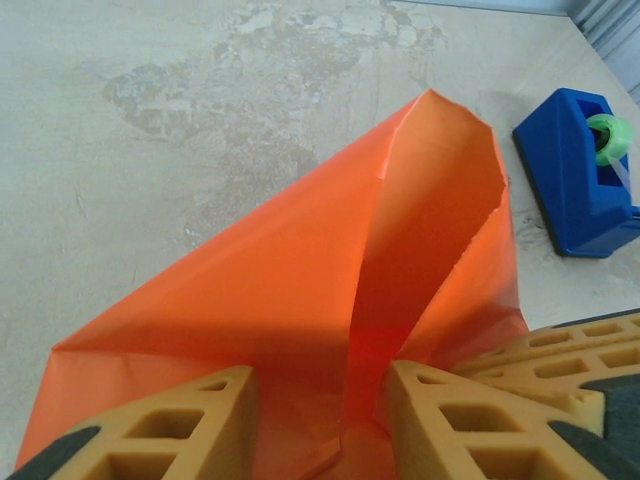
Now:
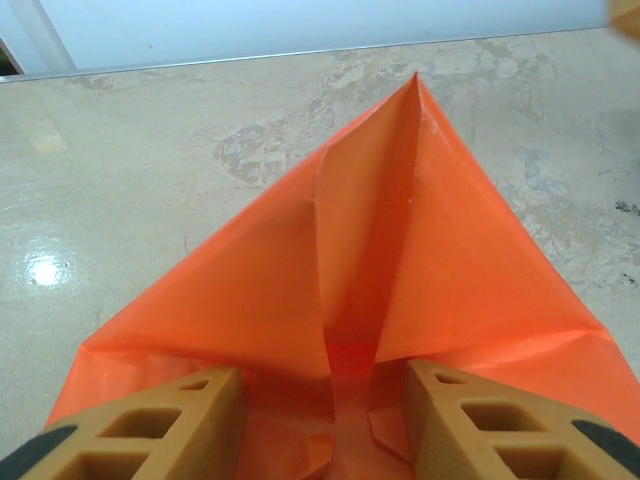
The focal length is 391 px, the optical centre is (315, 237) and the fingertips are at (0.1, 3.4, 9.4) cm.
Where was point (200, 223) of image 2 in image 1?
[94, 178]
